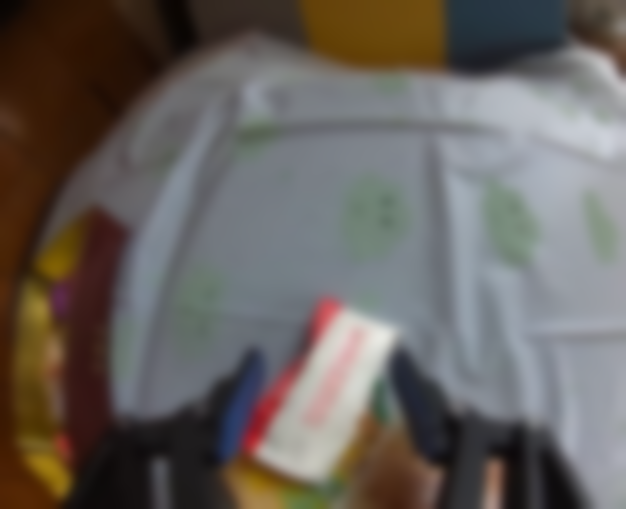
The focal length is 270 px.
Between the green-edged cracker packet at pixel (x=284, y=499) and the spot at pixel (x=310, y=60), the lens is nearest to the green-edged cracker packet at pixel (x=284, y=499).
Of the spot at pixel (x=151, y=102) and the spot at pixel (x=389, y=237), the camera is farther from the spot at pixel (x=151, y=102).
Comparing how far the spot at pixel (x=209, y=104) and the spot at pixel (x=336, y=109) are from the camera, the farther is the spot at pixel (x=209, y=104).
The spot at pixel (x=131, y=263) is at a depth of 8.2 in.
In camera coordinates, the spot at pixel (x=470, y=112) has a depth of 7.5 in.
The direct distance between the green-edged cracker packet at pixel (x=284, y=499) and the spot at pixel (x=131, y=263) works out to 8.7 in.
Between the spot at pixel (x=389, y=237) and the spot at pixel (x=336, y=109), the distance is 5.5 in.
